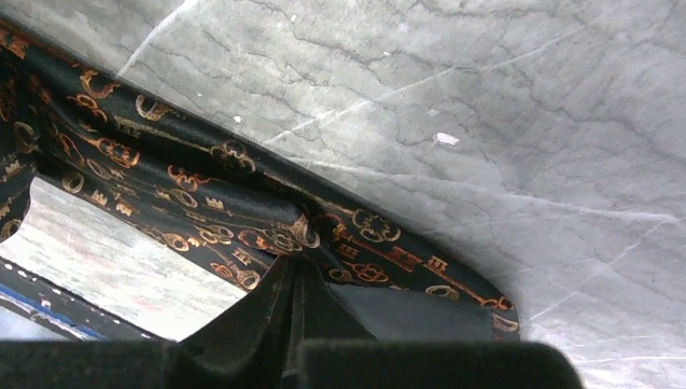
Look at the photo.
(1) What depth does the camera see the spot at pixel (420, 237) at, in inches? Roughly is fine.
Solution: Approx. 5 inches.
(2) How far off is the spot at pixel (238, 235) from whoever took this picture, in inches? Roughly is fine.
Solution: Approx. 5 inches.
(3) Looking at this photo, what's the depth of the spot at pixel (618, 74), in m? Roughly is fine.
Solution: Approx. 0.08 meters.
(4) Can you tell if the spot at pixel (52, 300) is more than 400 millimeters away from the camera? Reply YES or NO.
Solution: NO.
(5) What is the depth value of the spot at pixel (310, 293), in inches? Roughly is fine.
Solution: Approx. 4 inches.
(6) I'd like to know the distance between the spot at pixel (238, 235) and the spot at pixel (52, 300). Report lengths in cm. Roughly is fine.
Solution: Approx. 23 centimeters.
